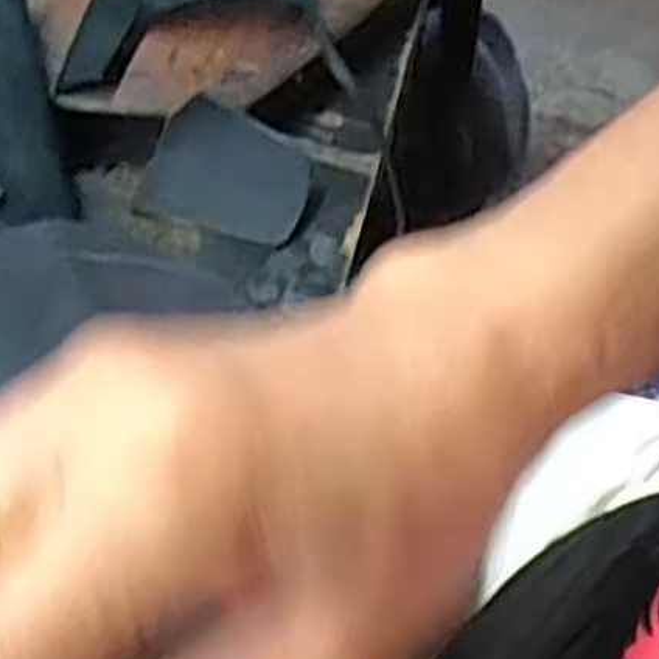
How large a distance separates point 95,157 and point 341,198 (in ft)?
0.281

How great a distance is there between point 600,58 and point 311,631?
130.9 cm

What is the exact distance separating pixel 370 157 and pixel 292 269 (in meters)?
0.053

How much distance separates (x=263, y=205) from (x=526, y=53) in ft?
3.549

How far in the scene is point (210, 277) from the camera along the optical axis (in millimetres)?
371

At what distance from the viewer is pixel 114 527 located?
0.595 feet

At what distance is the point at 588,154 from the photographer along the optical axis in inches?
11.41

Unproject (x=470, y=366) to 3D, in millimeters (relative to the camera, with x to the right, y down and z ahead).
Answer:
(27, 7, 225)

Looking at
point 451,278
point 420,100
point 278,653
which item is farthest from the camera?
point 420,100

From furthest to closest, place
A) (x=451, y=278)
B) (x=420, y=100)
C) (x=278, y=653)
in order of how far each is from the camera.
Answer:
(x=420, y=100), (x=451, y=278), (x=278, y=653)

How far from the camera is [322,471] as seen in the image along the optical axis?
7.62 inches

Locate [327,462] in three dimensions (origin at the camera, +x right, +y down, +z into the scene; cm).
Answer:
(0.0, 2.2, 19.4)

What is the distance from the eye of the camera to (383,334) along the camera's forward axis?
22.8 centimetres

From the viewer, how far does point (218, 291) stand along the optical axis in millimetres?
369

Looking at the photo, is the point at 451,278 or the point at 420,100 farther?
the point at 420,100

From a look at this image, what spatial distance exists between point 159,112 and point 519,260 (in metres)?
0.172

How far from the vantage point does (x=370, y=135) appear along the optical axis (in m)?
0.410

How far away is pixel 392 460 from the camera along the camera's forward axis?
20.2 centimetres

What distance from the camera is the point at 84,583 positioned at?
18.0 cm

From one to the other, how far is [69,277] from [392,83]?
0.512ft

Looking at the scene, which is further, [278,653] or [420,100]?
[420,100]

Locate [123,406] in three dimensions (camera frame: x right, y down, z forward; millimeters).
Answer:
(-34, 13, 192)
